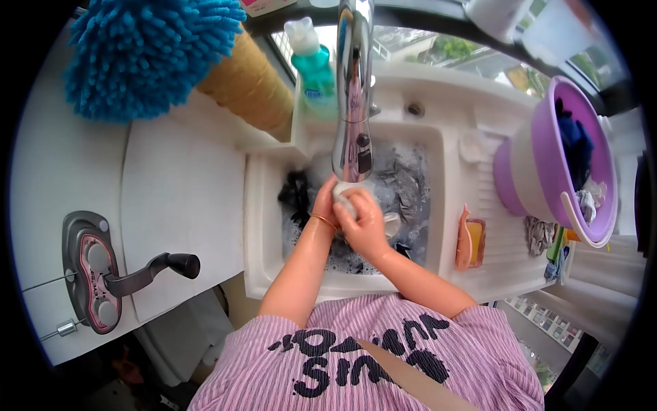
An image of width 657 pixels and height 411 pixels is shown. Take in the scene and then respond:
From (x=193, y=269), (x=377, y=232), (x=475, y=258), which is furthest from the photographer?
(x=475, y=258)

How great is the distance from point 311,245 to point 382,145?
0.33 metres

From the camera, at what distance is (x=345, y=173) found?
0.829 ft

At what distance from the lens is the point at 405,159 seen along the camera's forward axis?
551mm

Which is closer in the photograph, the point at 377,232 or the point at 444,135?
the point at 377,232

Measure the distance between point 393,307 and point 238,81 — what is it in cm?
44.1

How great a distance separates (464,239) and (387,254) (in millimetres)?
225

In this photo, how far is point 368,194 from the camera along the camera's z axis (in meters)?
0.40

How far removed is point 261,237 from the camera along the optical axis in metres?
0.52

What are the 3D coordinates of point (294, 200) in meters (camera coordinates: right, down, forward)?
(-0.103, -0.013, 0.579)

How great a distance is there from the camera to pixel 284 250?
614 millimetres

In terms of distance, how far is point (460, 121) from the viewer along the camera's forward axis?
45.1 cm

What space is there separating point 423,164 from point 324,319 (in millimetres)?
477

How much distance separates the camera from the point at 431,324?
246 millimetres

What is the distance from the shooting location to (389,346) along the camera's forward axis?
0.23m

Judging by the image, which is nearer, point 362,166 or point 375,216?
point 362,166

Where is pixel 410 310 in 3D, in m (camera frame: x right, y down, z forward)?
(0.128, 0.171, 0.296)

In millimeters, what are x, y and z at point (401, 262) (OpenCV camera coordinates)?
(127, 104, 359)

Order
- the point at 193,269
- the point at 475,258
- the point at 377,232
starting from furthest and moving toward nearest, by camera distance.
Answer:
the point at 475,258
the point at 377,232
the point at 193,269

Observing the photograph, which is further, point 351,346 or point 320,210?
point 320,210

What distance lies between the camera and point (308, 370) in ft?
0.61

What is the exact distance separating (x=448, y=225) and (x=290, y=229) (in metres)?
0.44

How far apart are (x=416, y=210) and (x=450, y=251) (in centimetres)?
15.0
